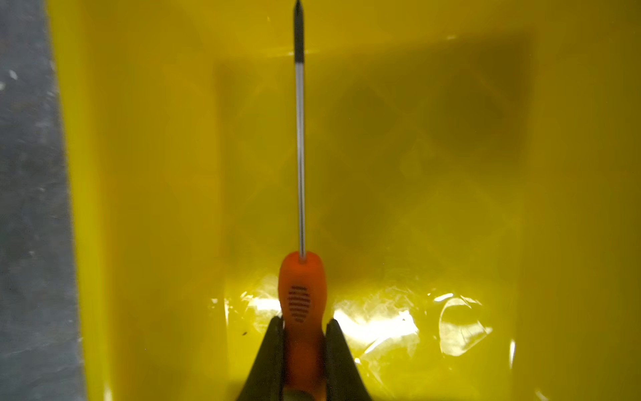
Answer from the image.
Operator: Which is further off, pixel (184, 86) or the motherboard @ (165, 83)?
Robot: No motherboard in view
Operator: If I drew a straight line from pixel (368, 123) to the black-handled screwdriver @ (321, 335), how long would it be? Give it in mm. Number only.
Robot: No black-handled screwdriver in this image
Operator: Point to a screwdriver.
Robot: (300, 295)
